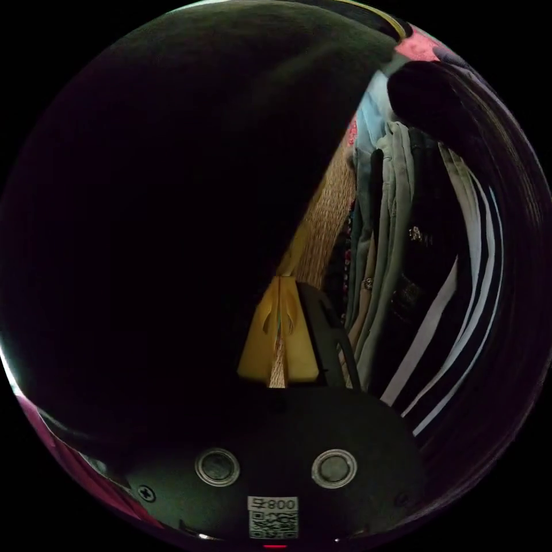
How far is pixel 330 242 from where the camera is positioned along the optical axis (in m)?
0.315

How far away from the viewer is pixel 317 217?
12.11 inches

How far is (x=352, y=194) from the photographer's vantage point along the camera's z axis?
0.288m

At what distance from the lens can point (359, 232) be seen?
21.8cm

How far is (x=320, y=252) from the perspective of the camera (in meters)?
0.320

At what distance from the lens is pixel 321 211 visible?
30.4cm

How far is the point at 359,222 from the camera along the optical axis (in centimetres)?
21.3
